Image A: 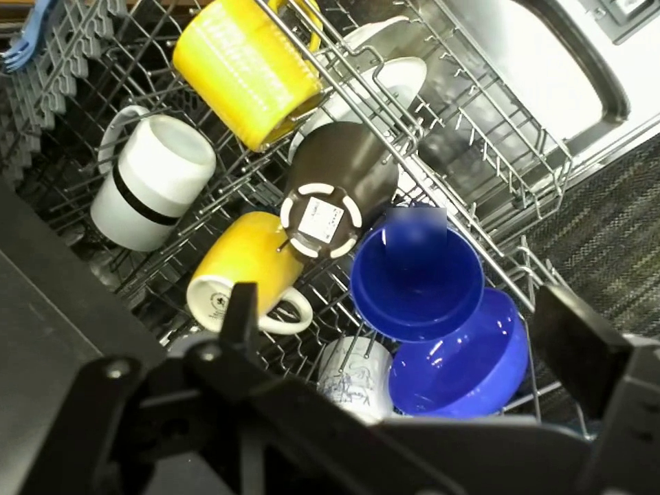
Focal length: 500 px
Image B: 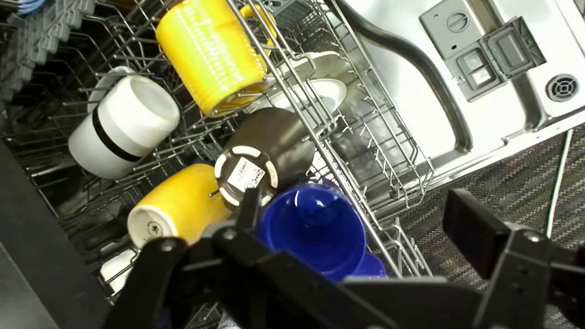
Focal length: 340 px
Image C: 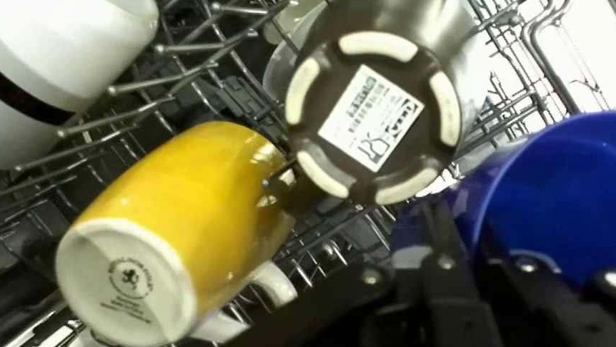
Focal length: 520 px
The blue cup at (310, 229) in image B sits 408 mm from the camera.
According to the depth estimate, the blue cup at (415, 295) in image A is 426 mm from the camera.
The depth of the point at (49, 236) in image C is 364 mm.
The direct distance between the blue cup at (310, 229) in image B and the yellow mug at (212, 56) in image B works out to 225 mm.
